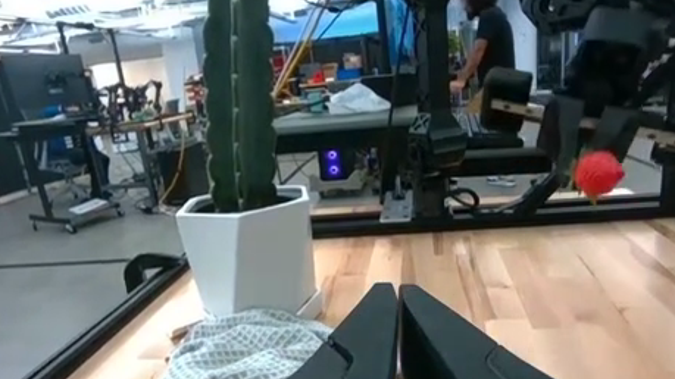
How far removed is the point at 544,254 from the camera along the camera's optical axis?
0.601 m

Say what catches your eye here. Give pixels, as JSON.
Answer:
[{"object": "person", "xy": [484, 40]}]

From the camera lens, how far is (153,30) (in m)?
4.548

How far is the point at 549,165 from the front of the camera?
3.158ft

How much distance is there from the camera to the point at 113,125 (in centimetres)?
368.2

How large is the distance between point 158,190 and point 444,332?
3866 mm

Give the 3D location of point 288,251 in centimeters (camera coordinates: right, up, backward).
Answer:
(-4.8, -6.3, -47.2)

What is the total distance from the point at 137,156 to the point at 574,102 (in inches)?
156.66

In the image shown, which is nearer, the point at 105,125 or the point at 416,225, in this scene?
the point at 416,225

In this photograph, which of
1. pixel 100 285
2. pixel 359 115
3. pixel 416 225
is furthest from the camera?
pixel 100 285

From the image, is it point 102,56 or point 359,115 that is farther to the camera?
point 102,56

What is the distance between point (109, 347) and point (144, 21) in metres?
4.631

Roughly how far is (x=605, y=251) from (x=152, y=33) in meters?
4.724

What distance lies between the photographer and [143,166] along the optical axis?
379.4 centimetres

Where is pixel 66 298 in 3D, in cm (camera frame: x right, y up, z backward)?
(-135.4, -55.0, -238.0)

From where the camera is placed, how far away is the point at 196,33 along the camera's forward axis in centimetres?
461.6

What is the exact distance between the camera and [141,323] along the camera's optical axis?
0.533 meters

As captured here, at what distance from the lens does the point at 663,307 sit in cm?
45.3
